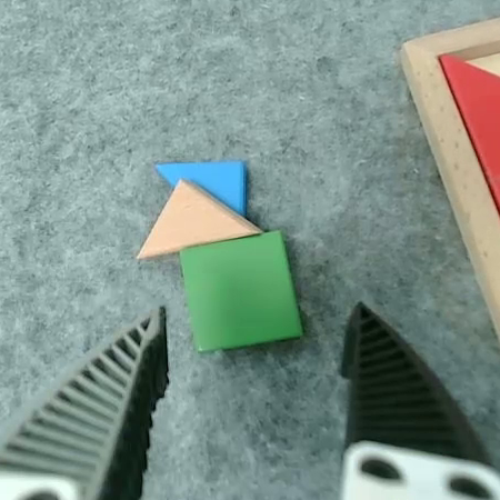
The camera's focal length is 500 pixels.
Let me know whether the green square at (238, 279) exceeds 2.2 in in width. no
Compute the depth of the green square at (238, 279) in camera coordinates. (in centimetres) 15.0 cm
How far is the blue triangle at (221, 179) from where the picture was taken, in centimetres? 16.6 cm
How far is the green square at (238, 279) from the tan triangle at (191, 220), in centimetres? 2.4 cm
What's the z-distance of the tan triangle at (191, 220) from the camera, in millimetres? 156 mm
